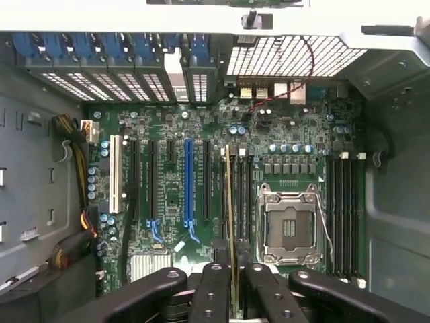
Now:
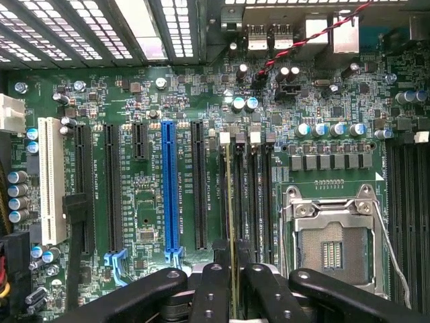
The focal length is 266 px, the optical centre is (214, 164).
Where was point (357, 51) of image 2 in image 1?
[304, 103]
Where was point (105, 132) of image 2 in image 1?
[150, 145]
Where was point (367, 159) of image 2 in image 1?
[312, 168]
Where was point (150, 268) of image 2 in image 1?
[173, 232]
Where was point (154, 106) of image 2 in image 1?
[180, 129]
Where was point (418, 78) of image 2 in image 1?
[348, 117]
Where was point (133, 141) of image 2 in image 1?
[167, 151]
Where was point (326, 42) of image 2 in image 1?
[286, 97]
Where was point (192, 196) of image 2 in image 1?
[202, 187]
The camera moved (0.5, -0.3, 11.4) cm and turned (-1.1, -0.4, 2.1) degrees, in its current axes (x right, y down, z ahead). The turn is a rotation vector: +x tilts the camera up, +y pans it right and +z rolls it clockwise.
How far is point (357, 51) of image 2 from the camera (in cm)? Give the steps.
Match in image 1: (304, 103)
Lens distortion: small
Corrected for the turn = (304, 103) rotated by (1.1, 0.4, -2.1) degrees = (304, 94)
Parallax in x = 304 - 357 = -53 px
Pixels from centre = 304 - 214 = 90 px
Depth = (focal length · move right - pixels from centre · move ahead) / parallax = (266 · 0.5 - 90 · 11.4) / (-53) = (133 - 1026) / (-53) = -893 / (-53) = 16.8 cm
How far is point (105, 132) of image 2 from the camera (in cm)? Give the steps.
Match in image 1: (150, 145)
Lens distortion: small
Corrected for the turn = (150, 145) rotated by (1.1, 0.4, -2.1) degrees = (151, 142)
Parallax in x = 151 - 105 = 46 px
Pixels from centre = 151 - 214 = -63 px
Depth = (focal length · move right - pixels from centre · move ahead) / parallax = (266 · 0.5 - (-63) · 11.4) / 46 = (133 - (-718.2)) / 46 = 851.2 / 46 = 18.5 cm
